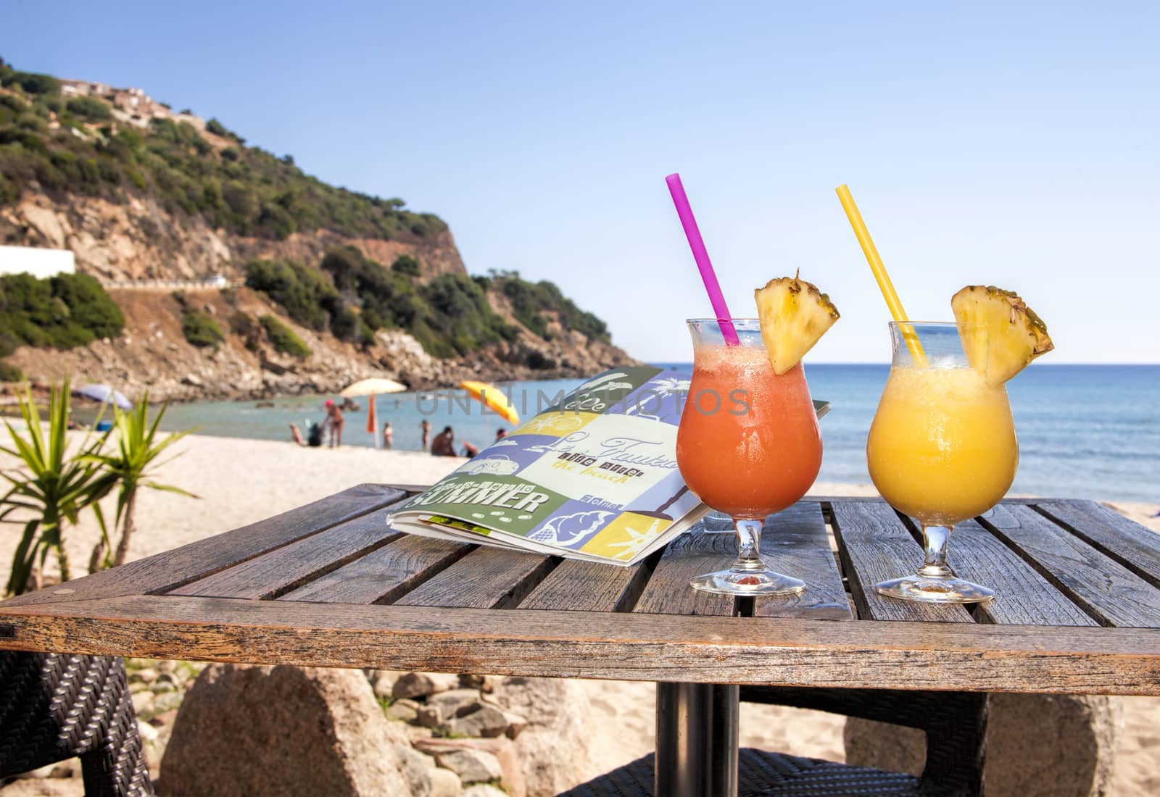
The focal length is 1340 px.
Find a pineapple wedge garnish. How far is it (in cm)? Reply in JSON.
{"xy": [792, 319], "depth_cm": 74.9}
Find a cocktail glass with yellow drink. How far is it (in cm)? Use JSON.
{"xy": [948, 418], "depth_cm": 80.0}
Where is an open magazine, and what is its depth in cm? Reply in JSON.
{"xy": [573, 475], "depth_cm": 93.5}
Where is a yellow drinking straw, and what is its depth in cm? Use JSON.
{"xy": [881, 274], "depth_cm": 86.9}
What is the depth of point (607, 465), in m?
0.948
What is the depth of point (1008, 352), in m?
0.762
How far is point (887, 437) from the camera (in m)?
0.821
